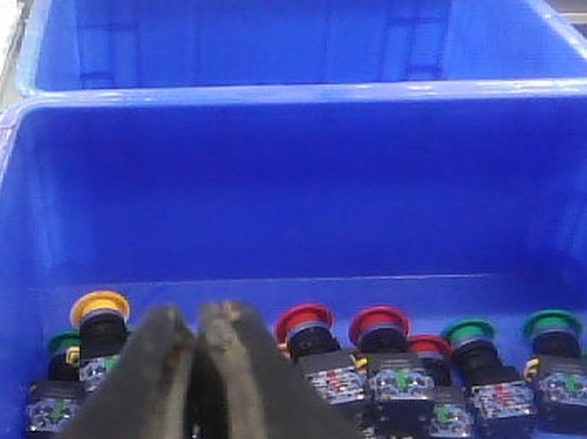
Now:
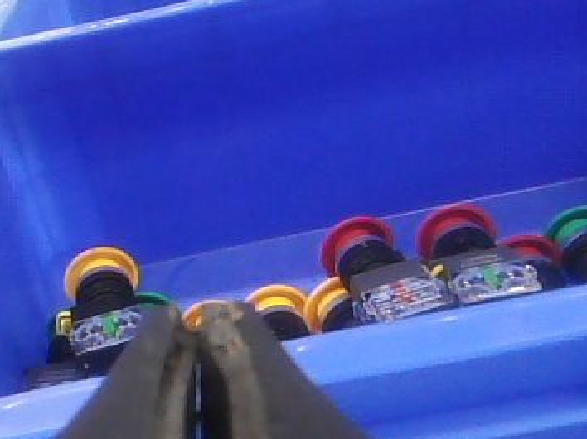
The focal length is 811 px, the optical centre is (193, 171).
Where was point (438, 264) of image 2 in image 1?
[364, 357]
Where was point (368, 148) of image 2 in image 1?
[324, 227]
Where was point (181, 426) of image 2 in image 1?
on the gripper
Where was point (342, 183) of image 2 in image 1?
[297, 248]
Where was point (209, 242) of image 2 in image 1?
[181, 275]
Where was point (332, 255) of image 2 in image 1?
[285, 328]
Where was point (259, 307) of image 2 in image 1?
hidden
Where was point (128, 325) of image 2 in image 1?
hidden
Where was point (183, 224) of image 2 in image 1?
[163, 258]
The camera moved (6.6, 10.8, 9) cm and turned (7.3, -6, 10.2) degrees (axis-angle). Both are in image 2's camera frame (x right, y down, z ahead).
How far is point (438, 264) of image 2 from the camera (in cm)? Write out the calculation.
In image 1: (364, 357)
Lens distortion: small
Without the rotation = (364, 357) rotated by (-7.3, 6, -10.2) degrees = (505, 433)
Shift in y = 433 - 264 = 169 px
Pixels from centre = 433 - 171 = 262 px
Depth = (focal length * move down - pixels from centre * move ahead) / shift = (811 * 10.8 - 262 * 9) / 169 = (8758.8 - 2358) / 169 = 6400.8 / 169 = 37.9 cm
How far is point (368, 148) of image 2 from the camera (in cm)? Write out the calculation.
In image 1: (324, 227)
Lens distortion: small
Without the rotation = (324, 227) rotated by (-7.3, 6, -10.2) degrees = (433, 301)
Shift in y = 301 - 148 = 153 px
Pixels from centre = 301 - 171 = 130 px
Depth = (focal length * move down - pixels from centre * move ahead) / shift = (811 * 10.8 - 130 * 9) / 153 = (8758.8 - 1170) / 153 = 7588.8 / 153 = 49.6 cm
